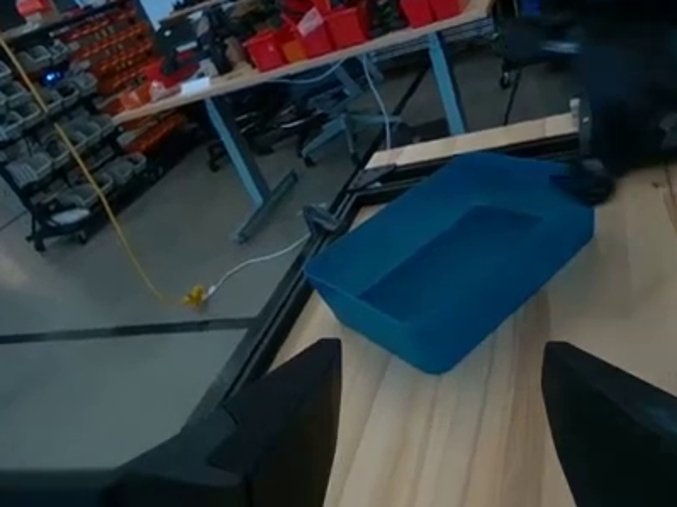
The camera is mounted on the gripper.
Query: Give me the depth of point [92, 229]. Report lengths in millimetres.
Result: About 4466 millimetres from the camera.
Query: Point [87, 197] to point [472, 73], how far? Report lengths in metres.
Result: Looks like 3.145 metres.
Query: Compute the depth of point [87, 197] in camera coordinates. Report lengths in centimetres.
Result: It's 456.8 centimetres away.
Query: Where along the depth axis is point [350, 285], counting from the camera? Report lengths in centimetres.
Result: The depth is 59.9 centimetres.
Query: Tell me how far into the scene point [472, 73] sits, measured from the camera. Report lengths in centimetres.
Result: Around 412.0 centimetres.
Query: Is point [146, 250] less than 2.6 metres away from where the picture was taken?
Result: no
